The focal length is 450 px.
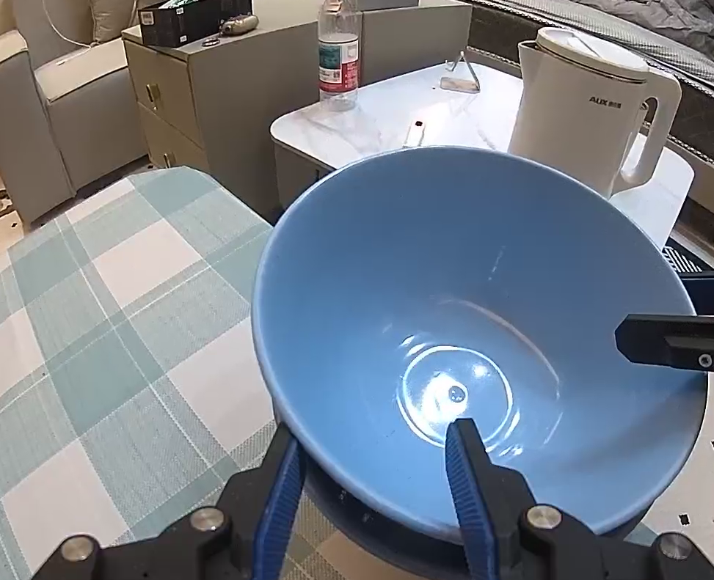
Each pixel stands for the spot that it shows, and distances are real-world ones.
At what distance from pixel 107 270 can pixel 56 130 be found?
99.0cm

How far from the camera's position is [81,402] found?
0.249m

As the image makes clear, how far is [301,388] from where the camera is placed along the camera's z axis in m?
0.139

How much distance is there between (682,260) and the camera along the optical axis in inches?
41.55

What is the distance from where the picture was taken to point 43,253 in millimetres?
348

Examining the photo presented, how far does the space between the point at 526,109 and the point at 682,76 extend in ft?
3.010

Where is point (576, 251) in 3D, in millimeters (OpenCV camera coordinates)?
(102, -19, 192)

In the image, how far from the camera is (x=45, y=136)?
3.140 ft

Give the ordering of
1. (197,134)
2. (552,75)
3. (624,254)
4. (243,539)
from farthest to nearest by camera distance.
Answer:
1. (197,134)
2. (552,75)
3. (624,254)
4. (243,539)

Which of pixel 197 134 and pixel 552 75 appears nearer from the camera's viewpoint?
pixel 552 75

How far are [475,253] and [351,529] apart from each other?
0.460 ft

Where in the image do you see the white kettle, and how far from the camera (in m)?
[591,110], 0.391 m

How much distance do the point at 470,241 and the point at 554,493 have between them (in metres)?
0.120

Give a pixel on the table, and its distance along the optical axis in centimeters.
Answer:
(13,356), 27.0 centimeters

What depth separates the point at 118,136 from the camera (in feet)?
3.705

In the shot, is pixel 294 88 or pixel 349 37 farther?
pixel 294 88

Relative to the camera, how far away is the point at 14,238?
106.3 centimetres

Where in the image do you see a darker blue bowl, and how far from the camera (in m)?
(404,543), 0.115 m

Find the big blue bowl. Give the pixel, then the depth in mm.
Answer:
(476, 333), 215 mm

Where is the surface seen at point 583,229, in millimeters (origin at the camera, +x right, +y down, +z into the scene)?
(104, -29, 188)

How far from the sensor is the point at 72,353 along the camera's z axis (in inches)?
10.83
